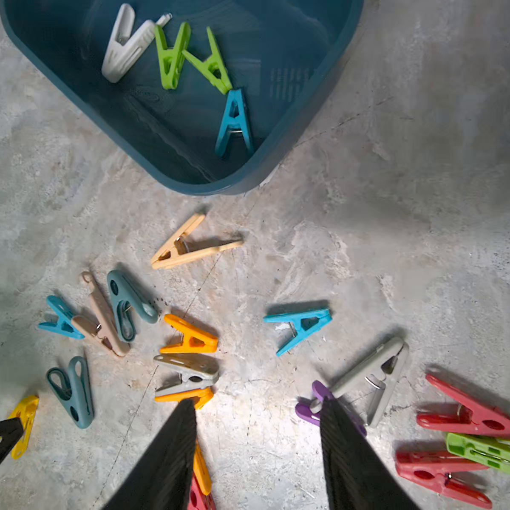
Report the horizontal and vertical correction that brings the gripper in line with the green clothespin at (484, 450).
A: 143 millimetres to the left, 91 millimetres down
B: 143 millimetres to the right, 91 millimetres down
C: 143 millimetres to the right, 91 millimetres up
D: 143 millimetres to the left, 91 millimetres up
Answer: B: 143 millimetres to the right, 91 millimetres down
how far forward along the tool axis is the green clothespin at (484, 450) relative to the finger tips
A: 64 millimetres
B: 45 millimetres
C: 91 millimetres
Answer: B: 45 millimetres
How far must the end effector move forward until its tips are level with the yellow clothespin at (173, 253)?
A: 140 millimetres
B: 27 millimetres
C: 46 millimetres
D: 81 millimetres
Answer: A: 140 millimetres
Tell me the sideways offset of the yellow clothespin at (173, 253) relative to the end effector.
A: 62 millimetres to the right
B: 62 millimetres to the left
Answer: B: 62 millimetres to the left
